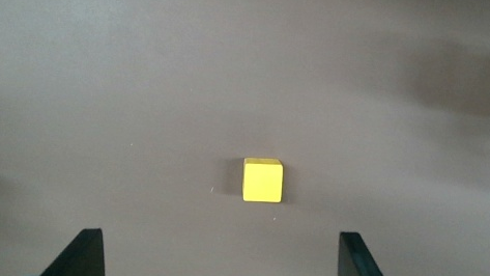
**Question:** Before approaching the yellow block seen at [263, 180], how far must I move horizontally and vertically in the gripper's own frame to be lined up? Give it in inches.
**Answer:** 1.2 inches to the right, 3.6 inches down.

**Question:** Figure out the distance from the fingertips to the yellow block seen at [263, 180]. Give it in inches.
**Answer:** Approx. 14.4 inches.

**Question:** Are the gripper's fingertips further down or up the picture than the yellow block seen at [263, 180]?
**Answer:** Down.

